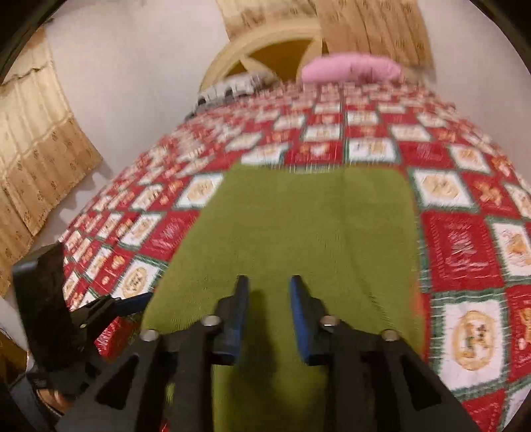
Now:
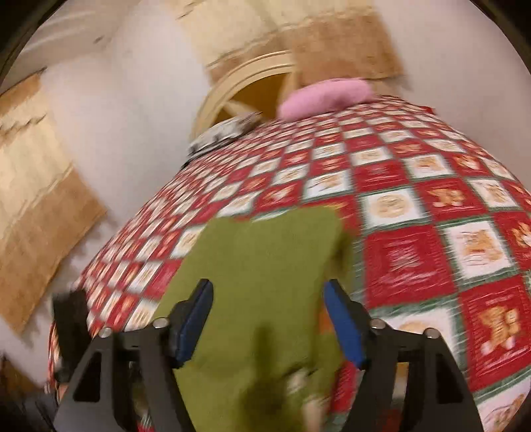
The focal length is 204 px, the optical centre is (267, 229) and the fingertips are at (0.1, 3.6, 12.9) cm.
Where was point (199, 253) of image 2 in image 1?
[222, 206]
